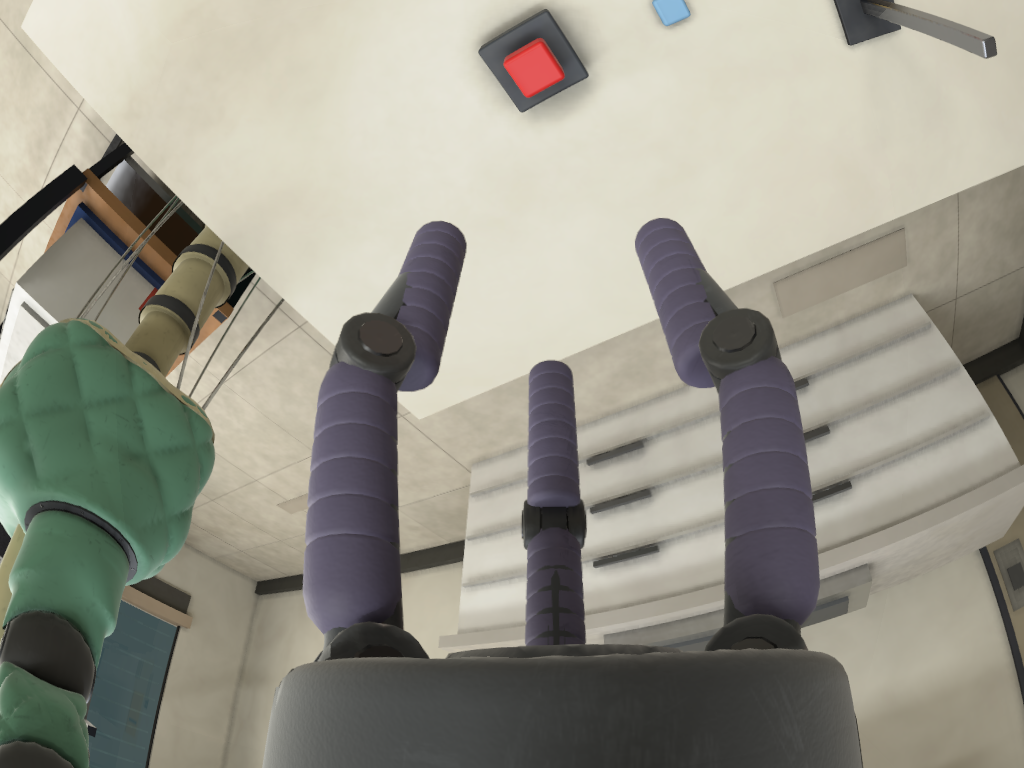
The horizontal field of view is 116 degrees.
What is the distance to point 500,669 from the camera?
0.036 metres

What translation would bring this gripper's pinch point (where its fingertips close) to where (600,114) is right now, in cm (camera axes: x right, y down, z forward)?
(9.7, -30.9, 41.7)

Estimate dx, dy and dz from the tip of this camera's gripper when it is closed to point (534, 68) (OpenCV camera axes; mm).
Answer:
(12, -298, 308)

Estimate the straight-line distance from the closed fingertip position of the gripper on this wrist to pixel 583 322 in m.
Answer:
0.673

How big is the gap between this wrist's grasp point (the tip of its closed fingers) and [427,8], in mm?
529

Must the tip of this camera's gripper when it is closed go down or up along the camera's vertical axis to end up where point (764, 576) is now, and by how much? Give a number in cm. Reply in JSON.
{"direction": "down", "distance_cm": 4.2}

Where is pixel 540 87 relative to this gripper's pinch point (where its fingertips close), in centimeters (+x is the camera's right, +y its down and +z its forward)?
(1.9, -28.4, 32.3)

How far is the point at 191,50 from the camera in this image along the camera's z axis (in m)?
0.457

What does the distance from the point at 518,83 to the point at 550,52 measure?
47 millimetres

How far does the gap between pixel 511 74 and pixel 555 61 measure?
46mm

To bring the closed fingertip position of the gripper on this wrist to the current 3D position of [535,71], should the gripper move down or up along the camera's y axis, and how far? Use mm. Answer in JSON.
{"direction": "up", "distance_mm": 296}

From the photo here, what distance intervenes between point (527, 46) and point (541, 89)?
0.049 meters

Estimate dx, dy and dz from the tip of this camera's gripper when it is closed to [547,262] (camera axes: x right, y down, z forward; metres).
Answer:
(0.041, -0.157, 0.581)

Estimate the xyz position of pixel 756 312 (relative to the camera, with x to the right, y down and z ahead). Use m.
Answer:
(0.043, -0.013, 0.081)

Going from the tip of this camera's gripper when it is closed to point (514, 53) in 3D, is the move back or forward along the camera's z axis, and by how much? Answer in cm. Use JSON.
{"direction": "forward", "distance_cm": 31.2}

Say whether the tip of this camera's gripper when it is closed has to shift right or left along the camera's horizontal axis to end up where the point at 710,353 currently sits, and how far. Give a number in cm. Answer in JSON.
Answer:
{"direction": "right", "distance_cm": 2.4}

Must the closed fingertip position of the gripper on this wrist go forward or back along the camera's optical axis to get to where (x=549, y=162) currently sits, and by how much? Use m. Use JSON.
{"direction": "forward", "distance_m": 0.468}

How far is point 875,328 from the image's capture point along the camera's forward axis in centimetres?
156.2

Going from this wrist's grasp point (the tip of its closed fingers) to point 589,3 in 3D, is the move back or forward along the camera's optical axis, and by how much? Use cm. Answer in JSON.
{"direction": "forward", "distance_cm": 31.6}

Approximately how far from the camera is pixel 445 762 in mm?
30
